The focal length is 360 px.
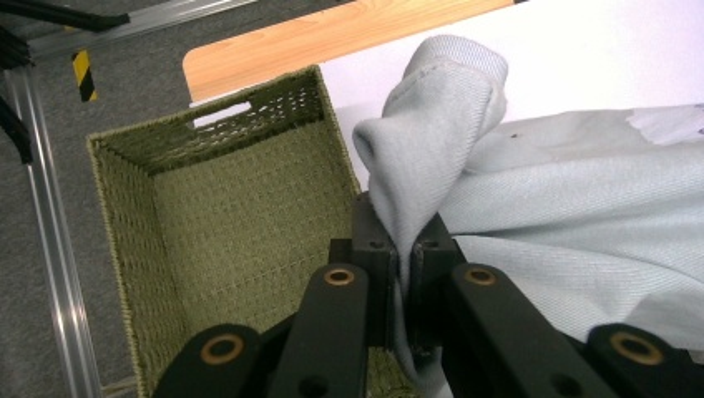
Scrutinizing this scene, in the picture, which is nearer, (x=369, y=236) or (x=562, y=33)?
(x=369, y=236)

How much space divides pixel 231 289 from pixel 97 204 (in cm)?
92.8

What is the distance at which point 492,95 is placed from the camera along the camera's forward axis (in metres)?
0.093

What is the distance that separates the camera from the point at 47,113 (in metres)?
1.167

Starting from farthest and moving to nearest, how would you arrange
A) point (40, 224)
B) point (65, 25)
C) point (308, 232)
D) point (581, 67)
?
point (65, 25) > point (40, 224) > point (581, 67) > point (308, 232)

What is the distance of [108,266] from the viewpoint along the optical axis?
1.087 metres

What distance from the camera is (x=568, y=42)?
0.531 meters

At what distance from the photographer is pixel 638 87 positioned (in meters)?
0.519

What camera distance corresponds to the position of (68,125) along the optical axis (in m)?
1.160

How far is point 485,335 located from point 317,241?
41.4cm

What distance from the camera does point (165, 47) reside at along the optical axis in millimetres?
1214

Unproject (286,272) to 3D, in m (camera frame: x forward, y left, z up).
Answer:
(0.458, 0.081, -0.095)

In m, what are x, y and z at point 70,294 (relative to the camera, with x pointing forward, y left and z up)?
(1.058, 0.831, -0.286)

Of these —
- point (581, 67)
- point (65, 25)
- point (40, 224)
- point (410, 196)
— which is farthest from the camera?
point (65, 25)

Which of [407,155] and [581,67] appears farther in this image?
[581,67]

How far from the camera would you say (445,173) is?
8.9cm

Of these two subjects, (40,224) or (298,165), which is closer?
(298,165)

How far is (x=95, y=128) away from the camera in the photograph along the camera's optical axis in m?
1.157

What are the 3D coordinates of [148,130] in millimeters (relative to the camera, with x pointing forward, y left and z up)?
(397, 224, 76)

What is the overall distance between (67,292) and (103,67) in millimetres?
736

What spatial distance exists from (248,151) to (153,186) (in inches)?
5.25

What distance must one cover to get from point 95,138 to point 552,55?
60.4 cm

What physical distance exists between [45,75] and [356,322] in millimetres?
1583
